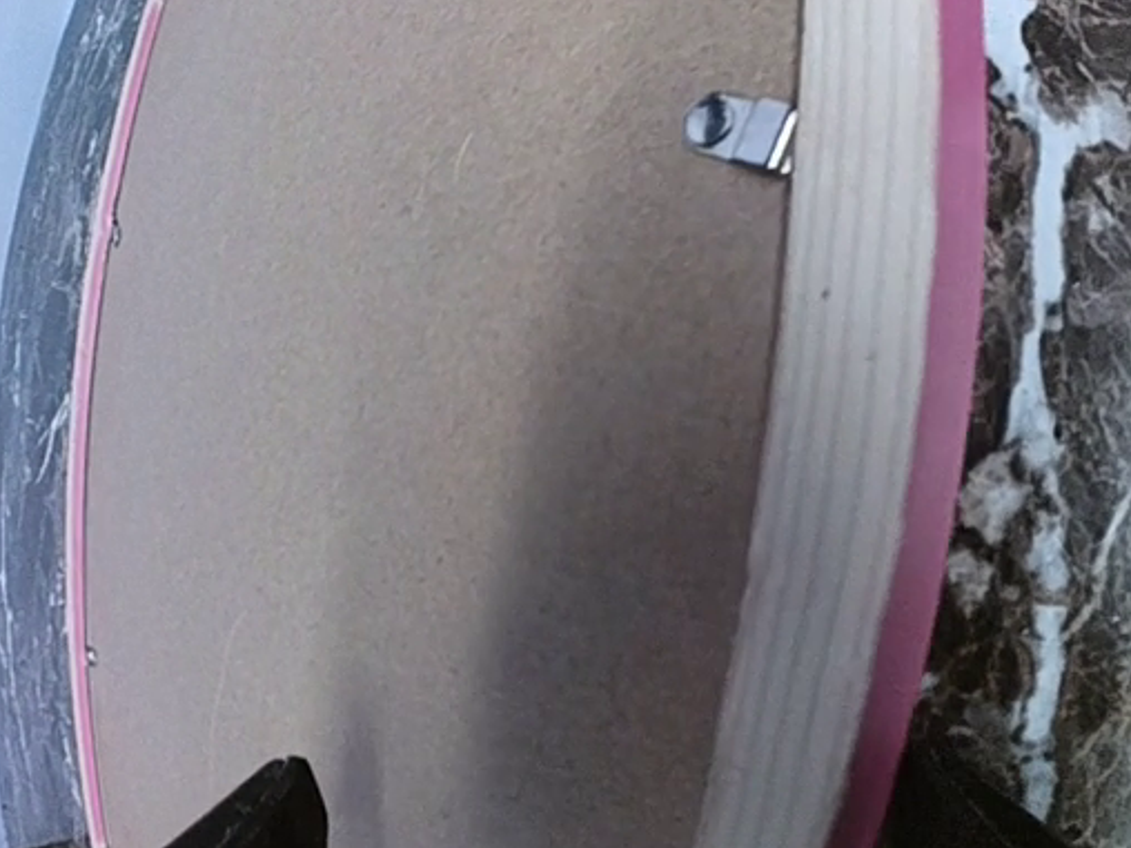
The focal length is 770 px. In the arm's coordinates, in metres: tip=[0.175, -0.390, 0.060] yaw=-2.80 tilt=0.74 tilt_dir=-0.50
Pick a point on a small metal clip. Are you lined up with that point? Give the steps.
Small metal clip: pixel (740, 130)
Where the gripper would land if lowered vertically: (706, 736)
Offset right in the image ~ 0.011 m
Offset up in the image ~ 0.101 m
Image right, in the arm's axes = (cos(yaw), sin(yaw)) = (cos(-2.80), sin(-2.80)) = (-0.942, -0.335)
Image up, in the arm's axes = (-sin(yaw), cos(yaw)) = (0.335, -0.942)
Move = offset right * image right + offset up * image up = 0.011 * (-0.942, -0.335) + 0.101 * (0.335, -0.942) = (0.023, -0.099) m
New position = tip + move = (0.175, -0.390) + (0.023, -0.099) = (0.198, -0.489) m
Distance to move = sqrt(0.023**2 + (-0.099)**2) = 0.102 m
Lined up (within 0.02 m)? 0.102 >= 0.02, so no
